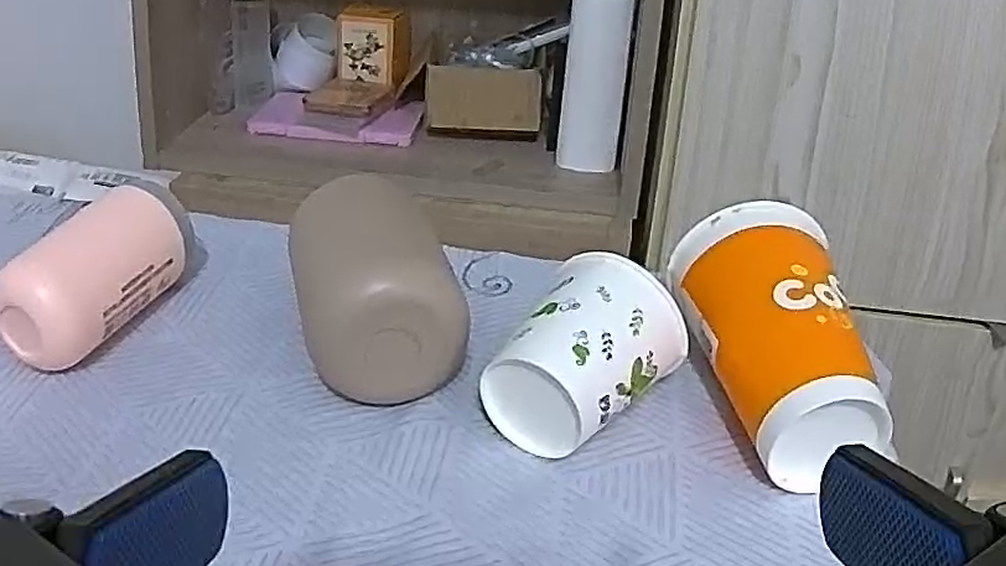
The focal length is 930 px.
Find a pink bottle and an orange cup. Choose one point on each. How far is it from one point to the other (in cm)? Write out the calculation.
Pink bottle: at (61, 297), depth ≈ 38.7 cm
Orange cup: at (756, 286), depth ≈ 41.6 cm
Offset in the image plane ≈ 31.8 cm
Depth offset = 41.6 − 38.7 = 2.9 cm
Straight-line distance = √(offset in the image plane² + depth offset²) = √(31.8² + 2.9²) = 31.9 cm
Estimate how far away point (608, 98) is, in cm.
85.2
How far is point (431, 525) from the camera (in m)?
0.350
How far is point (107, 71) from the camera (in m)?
1.174
